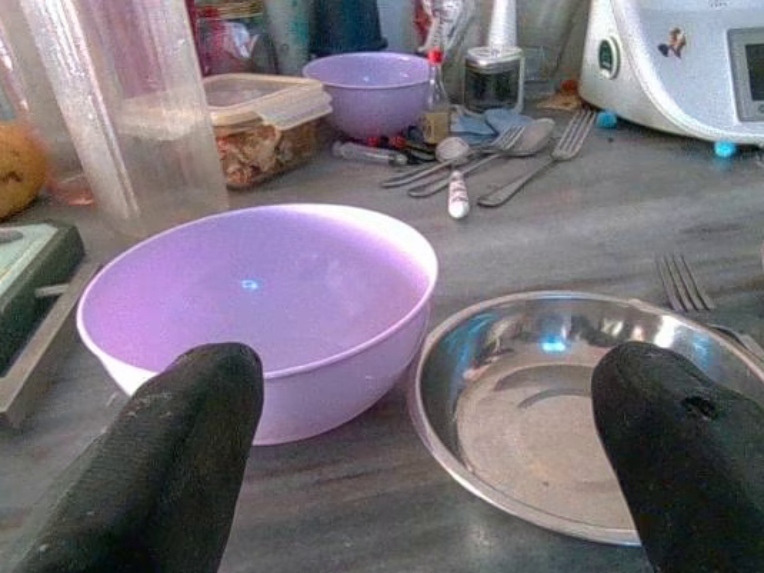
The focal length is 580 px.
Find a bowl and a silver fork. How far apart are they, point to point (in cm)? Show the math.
Bowl: pixel (323, 286), depth ≈ 27.8 cm
Silver fork: pixel (577, 129), depth ≈ 57.8 cm
Gap in the image plane ≈ 29.0 cm
Depth gap = 57.8 − 27.8 = 30.0 cm
Distance = √(gap in the image plane² + depth gap²) = √(29.0² + 30.0²) = 41.7 cm
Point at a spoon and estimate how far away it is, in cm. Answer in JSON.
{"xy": [529, 143], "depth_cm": 52.8}
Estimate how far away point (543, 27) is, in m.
0.658
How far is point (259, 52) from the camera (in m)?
0.625
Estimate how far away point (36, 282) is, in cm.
33.6
